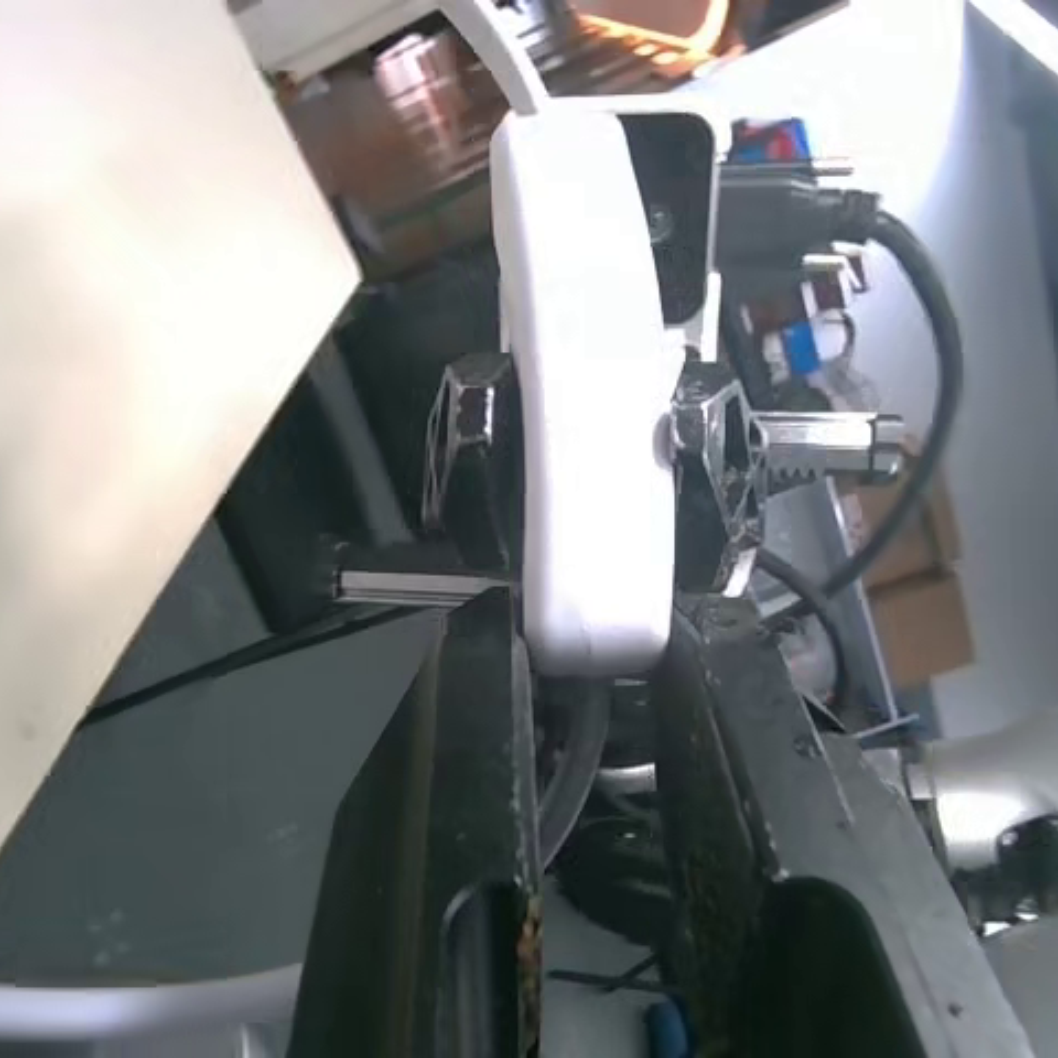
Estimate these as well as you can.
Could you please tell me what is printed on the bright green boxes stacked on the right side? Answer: The boxes on the right are actually brown, like cardboard, rather than bright green, and no print on them is readable.
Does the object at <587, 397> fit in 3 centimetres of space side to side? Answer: yes
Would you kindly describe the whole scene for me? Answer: Two dark gripper jaws reach up from the bottom of the photo, with a smooth white rounded object between their tips. A large pale panel fills the left side, and black cables and assorted clutter are on the right. The background is a grey surface with some bright, overexposed areas.
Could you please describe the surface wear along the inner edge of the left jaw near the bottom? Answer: Chipped, with rusty orange-brown marks
